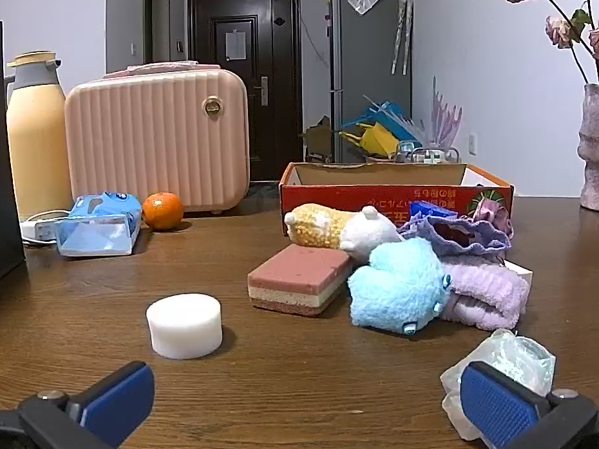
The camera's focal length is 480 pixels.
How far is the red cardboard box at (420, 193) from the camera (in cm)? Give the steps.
Physical size ≈ 32.9 cm
Edges: (279, 192), (512, 195)
Size in pixels = √((512 - 279)² + (195 - 192)²) = 233 px
Distance = focal length × physical size / size in pixels = 480 × 32.9 / 233 = 67.8 cm
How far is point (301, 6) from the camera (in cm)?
463.6
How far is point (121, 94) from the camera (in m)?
0.708
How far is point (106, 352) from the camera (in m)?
0.366
